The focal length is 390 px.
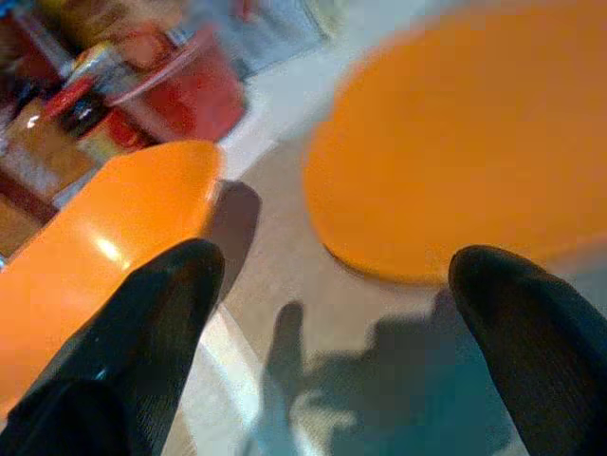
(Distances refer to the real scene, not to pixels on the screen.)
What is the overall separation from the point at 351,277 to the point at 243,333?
0.066 m

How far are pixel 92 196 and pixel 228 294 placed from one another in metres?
0.159

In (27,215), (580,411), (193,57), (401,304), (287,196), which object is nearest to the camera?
(580,411)

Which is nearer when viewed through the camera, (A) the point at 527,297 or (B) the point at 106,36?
(A) the point at 527,297

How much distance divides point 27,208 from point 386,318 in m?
0.436

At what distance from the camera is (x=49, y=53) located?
386mm

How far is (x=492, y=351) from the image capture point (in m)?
0.086

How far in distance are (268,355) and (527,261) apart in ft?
0.449

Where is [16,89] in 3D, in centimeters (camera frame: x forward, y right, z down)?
(38.5, -29.3, -13.8)

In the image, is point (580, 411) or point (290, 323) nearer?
point (580, 411)

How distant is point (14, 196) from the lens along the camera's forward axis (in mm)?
416

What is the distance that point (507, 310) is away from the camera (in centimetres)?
7.9

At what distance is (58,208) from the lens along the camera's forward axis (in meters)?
0.438

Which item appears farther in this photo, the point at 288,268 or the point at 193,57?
the point at 193,57

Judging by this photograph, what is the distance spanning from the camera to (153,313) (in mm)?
66

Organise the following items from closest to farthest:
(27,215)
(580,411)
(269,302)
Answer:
(580,411)
(269,302)
(27,215)

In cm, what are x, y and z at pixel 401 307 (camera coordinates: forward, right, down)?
(17.0, 4.2, 3.6)

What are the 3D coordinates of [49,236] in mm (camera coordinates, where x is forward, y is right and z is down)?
(295, -199, 8)

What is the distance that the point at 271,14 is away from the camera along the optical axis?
399 mm

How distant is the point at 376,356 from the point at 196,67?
0.302m

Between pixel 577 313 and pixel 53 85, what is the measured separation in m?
0.481

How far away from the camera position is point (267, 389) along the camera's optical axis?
177 mm

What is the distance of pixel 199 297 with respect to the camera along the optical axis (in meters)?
0.088
